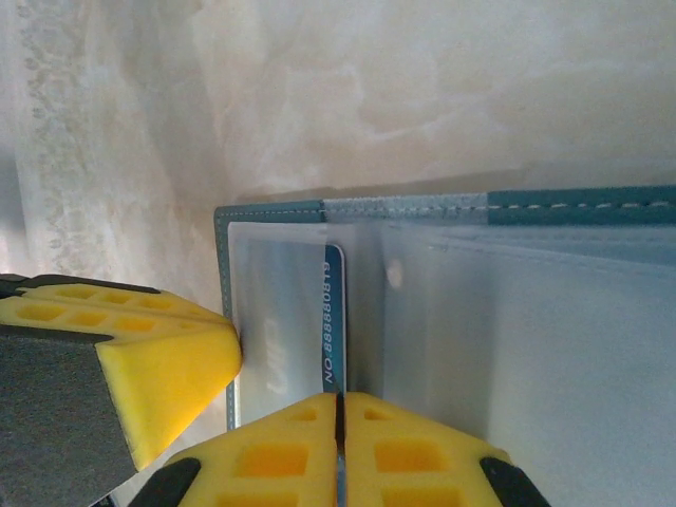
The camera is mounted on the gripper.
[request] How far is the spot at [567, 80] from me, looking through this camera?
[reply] about 6.1 cm
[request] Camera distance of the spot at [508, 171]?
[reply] about 7.0 cm
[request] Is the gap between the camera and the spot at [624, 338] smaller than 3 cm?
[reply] nope
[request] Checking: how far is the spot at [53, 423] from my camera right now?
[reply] about 9.7 cm
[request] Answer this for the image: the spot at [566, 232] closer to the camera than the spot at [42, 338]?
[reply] yep
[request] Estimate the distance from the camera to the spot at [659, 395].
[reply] about 5.9 cm
